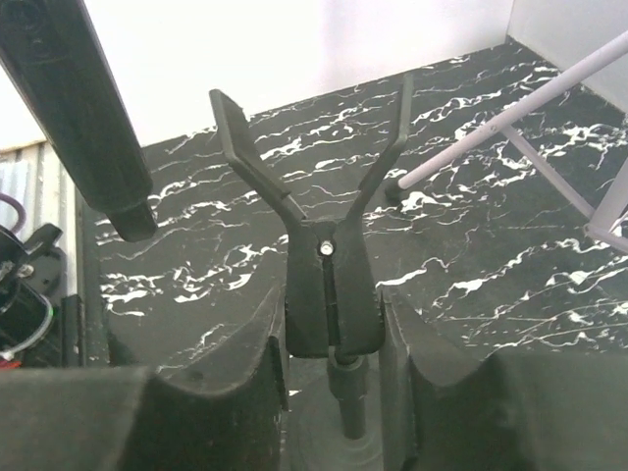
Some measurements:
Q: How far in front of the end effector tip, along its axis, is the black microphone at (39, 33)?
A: 0.062 m.
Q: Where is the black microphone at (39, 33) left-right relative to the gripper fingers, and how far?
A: Left: 0.099 m.
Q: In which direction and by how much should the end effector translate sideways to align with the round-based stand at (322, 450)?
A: Left: 0.016 m.
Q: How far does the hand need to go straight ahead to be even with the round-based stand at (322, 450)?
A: 0.006 m.
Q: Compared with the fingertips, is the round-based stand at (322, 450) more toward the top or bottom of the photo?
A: Bottom.
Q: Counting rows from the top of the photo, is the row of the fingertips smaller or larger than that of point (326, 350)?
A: Smaller.
